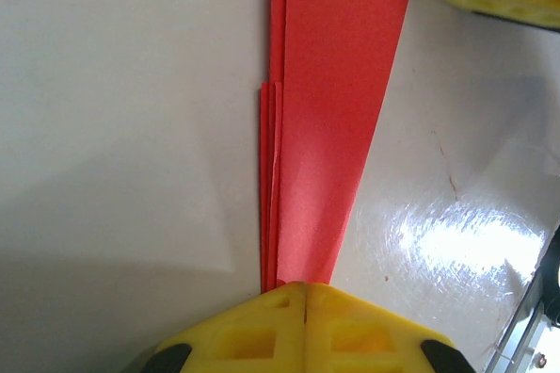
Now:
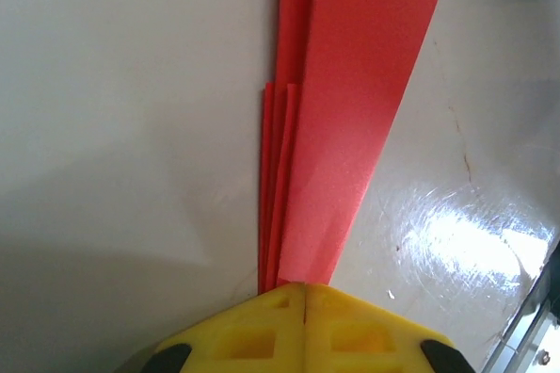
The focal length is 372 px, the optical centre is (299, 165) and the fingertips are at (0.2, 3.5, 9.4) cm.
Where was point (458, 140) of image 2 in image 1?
[443, 163]
